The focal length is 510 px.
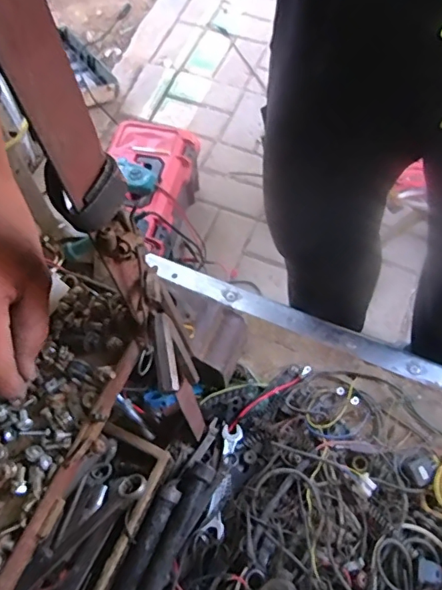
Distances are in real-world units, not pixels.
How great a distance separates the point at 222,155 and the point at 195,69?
281 millimetres

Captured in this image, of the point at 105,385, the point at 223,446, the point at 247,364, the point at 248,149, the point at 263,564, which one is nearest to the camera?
the point at 105,385

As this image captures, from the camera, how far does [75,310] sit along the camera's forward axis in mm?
321

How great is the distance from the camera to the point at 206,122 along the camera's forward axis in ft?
4.408

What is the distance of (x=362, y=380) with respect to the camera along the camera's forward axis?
0.730 metres

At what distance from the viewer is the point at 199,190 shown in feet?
4.104

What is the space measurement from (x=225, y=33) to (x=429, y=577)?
145.0cm

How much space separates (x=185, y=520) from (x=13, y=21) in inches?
22.89

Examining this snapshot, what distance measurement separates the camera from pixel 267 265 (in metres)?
1.149

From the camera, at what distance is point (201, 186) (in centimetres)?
126.2

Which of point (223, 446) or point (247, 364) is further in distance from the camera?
point (247, 364)

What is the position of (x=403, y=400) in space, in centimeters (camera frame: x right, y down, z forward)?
(26.1, 15.2, 70.3)

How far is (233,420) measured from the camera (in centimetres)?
68.9

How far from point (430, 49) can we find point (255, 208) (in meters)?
0.816

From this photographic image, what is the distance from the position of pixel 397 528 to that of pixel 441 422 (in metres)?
0.168

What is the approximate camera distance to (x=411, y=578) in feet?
1.921

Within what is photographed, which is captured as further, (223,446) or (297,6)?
(223,446)

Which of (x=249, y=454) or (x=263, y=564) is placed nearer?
(x=263, y=564)

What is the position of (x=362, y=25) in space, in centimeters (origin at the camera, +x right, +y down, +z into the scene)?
(11.9, -22.5, 43.3)

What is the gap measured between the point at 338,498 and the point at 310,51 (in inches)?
20.14

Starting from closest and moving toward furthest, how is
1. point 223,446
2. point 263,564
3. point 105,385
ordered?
point 105,385 < point 263,564 < point 223,446

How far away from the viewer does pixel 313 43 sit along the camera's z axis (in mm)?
460

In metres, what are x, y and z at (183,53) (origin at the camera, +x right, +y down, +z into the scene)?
(-0.100, -0.651, 1.427)
